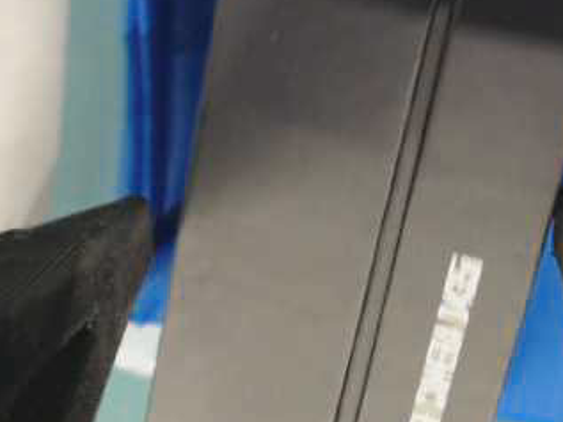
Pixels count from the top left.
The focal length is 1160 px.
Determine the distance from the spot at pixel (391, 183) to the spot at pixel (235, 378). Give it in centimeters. approx. 4.1 cm
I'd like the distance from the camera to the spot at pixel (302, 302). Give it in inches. approx. 6.7 in
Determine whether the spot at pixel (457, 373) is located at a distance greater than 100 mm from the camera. yes
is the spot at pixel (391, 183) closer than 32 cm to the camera yes
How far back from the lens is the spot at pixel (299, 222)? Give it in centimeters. approx. 16.6 cm
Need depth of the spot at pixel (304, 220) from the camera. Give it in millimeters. approx. 166 mm
